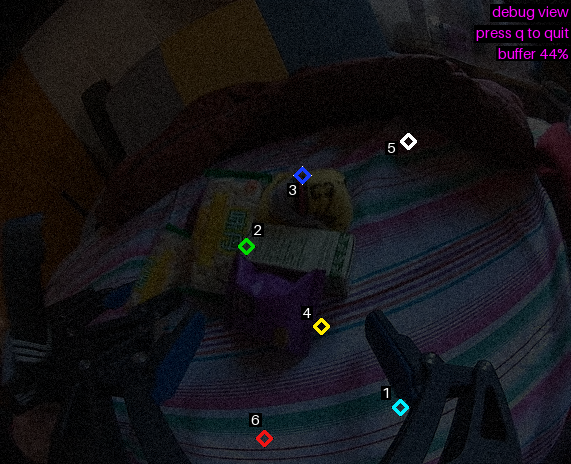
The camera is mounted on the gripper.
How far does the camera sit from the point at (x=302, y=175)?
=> The point at (x=302, y=175) sits about 0.140 metres away.
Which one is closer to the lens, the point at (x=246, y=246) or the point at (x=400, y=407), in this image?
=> I'd say the point at (x=400, y=407).
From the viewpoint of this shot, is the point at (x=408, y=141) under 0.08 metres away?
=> nope
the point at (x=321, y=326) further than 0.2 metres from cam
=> nope
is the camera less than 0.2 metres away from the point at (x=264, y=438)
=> yep
